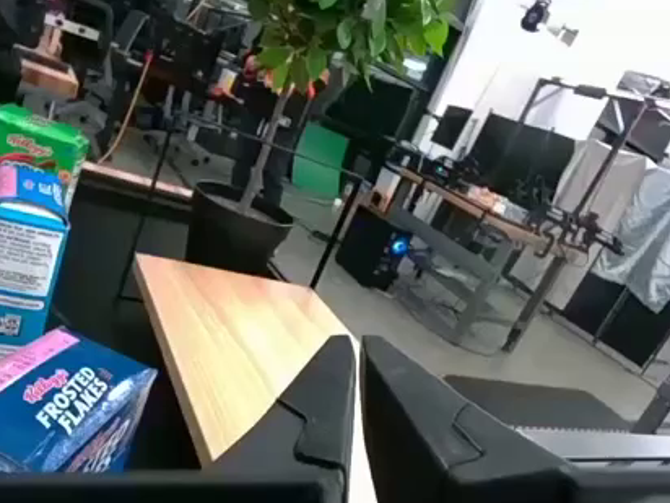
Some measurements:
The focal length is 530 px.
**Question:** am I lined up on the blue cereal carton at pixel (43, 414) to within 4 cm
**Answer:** No.

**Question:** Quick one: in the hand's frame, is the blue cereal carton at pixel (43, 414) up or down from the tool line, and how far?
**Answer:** 3.8 cm down.

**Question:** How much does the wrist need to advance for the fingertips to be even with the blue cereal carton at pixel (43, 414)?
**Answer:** 3.7 cm.

